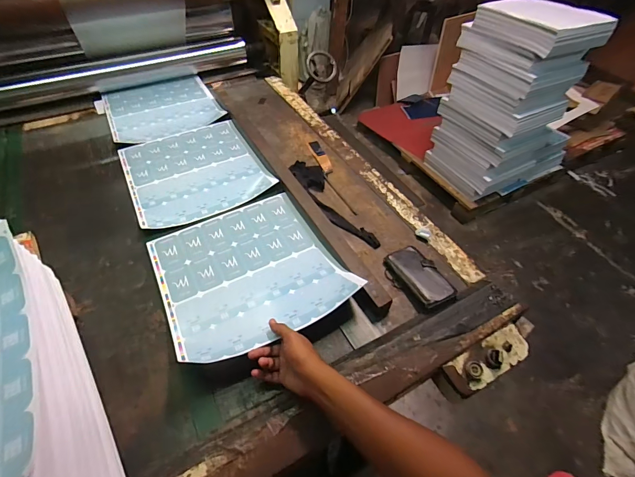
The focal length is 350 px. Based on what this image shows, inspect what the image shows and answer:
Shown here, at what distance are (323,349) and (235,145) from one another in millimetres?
693

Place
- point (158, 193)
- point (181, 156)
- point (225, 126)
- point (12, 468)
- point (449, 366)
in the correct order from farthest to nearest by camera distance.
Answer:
point (225, 126) → point (181, 156) → point (158, 193) → point (449, 366) → point (12, 468)

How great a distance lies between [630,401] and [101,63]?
2242mm

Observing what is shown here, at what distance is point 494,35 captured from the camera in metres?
1.52

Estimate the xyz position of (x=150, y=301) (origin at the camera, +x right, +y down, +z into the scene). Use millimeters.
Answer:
(-341, 126, 713)

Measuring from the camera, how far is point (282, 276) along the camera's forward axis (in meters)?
0.75

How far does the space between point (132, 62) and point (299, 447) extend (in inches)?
56.52

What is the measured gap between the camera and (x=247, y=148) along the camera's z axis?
1.05 m

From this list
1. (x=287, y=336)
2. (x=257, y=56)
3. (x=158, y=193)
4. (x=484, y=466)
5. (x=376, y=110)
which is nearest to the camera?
(x=287, y=336)

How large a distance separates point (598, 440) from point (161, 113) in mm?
1877

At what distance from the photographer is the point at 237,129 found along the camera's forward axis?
43.63 inches

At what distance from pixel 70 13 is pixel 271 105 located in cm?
65.8

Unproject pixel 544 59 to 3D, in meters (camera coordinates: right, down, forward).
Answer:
(0.911, -0.723, 1.374)

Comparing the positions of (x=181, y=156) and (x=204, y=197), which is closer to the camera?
(x=204, y=197)

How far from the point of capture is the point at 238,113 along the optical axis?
1136 mm

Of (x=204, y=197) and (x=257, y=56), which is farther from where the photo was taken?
(x=257, y=56)

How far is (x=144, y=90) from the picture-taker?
1271 mm

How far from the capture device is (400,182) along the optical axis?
89.56 inches

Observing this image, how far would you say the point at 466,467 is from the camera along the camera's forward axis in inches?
16.90

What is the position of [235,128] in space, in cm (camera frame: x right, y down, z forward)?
(-26.8, -36.2, 111.6)

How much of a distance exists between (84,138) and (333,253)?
869 millimetres

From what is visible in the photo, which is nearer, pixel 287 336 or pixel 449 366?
pixel 287 336

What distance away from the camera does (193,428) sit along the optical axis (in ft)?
1.88
